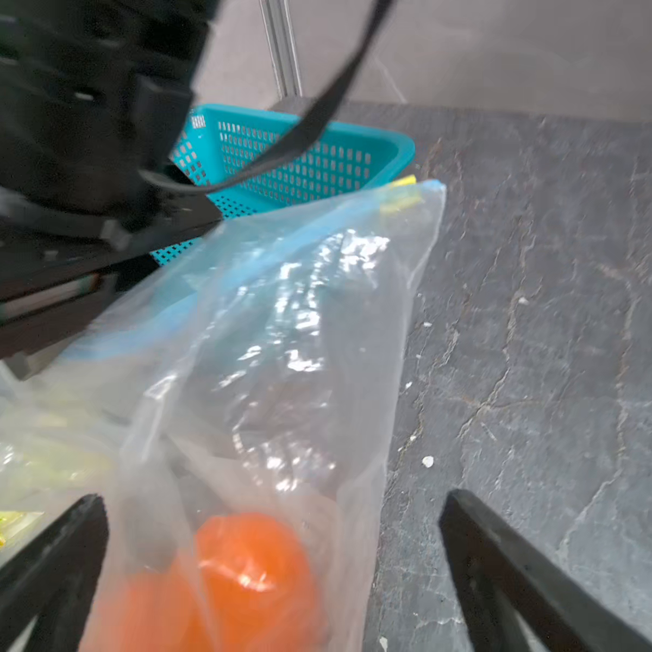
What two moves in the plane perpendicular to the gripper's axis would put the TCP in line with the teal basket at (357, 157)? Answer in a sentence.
It's 0.08 metres to the right and 0.05 metres up in the gripper's frame.
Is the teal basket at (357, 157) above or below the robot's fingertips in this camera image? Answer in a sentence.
In the camera image, the teal basket at (357, 157) is above the robot's fingertips.
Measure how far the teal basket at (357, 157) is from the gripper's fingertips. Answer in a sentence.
I estimate 0.34 metres.
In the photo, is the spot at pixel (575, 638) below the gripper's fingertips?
Yes.
